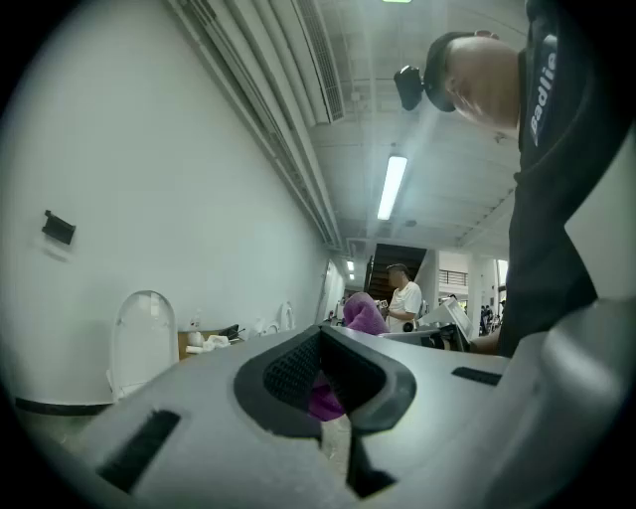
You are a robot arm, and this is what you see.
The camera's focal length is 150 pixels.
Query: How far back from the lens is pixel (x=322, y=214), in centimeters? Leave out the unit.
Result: 249.1
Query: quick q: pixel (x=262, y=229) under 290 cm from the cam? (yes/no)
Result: Yes.
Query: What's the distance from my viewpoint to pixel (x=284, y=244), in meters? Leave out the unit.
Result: 2.100
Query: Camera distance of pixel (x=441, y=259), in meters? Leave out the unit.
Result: 2.895
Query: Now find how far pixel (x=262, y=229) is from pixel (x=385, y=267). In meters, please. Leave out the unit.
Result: 3.280
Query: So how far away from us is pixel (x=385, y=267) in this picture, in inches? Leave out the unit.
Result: 148.8
